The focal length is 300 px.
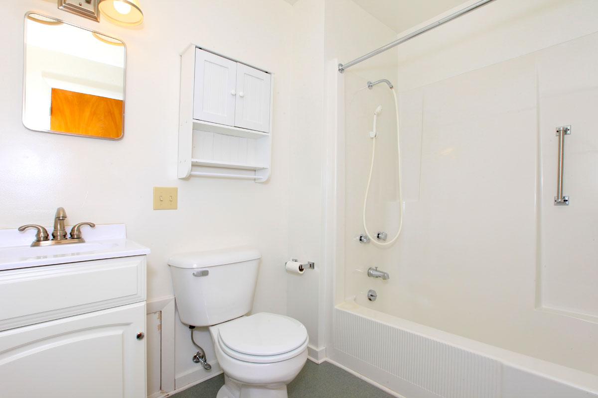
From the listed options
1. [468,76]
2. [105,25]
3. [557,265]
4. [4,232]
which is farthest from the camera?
[468,76]

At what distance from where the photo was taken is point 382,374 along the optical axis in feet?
5.08

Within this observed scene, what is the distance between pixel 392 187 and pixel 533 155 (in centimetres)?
86

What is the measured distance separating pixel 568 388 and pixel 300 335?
0.95m

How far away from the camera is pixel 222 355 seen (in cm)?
121

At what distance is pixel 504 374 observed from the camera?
115 centimetres

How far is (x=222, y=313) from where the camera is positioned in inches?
58.1

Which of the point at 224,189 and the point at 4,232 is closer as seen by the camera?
the point at 4,232

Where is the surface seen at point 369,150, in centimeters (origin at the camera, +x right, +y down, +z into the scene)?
(49, -33, 205)

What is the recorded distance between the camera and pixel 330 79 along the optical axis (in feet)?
6.00

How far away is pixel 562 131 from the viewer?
61.9 inches

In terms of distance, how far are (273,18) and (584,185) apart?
2.02 m

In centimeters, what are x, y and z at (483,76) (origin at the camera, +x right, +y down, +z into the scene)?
(117, -78, 190)

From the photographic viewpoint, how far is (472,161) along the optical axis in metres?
1.91

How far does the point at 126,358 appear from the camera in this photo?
41.6 inches

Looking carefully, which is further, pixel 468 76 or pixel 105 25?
pixel 468 76

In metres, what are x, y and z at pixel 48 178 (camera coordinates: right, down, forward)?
(-1.02, -0.08, 1.21)

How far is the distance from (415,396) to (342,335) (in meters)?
0.47

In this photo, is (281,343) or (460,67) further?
(460,67)

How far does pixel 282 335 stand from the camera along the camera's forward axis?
1268mm

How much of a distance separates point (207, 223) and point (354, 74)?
1325 mm

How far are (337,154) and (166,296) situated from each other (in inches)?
48.0

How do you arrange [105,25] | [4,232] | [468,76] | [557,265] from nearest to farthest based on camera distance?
[4,232]
[105,25]
[557,265]
[468,76]
